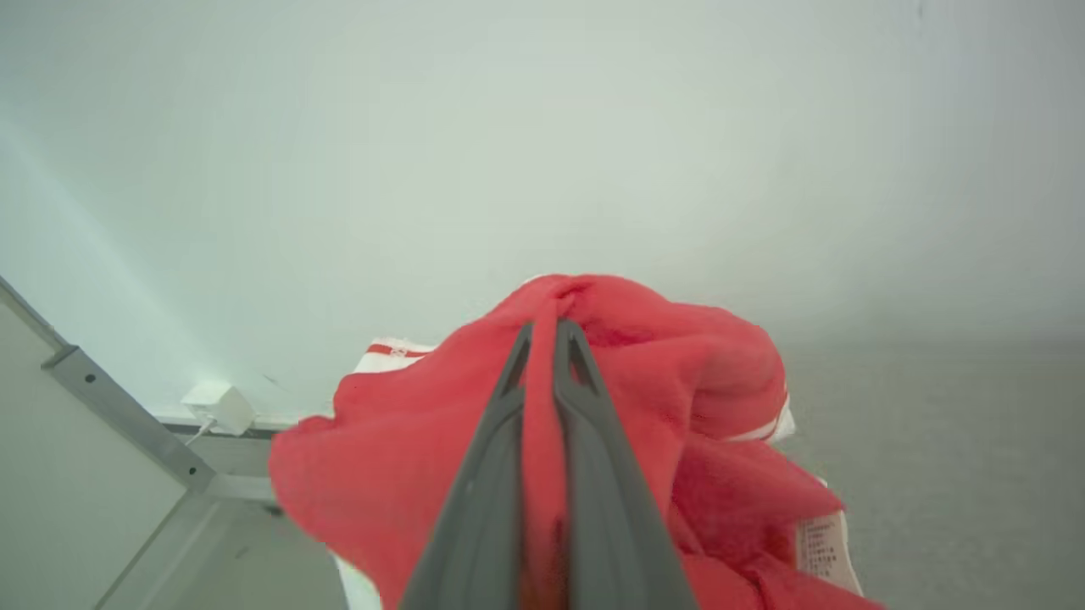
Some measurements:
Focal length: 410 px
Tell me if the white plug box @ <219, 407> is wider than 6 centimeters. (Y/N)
Y

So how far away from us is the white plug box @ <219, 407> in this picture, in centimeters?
approximately 71.3 centimeters

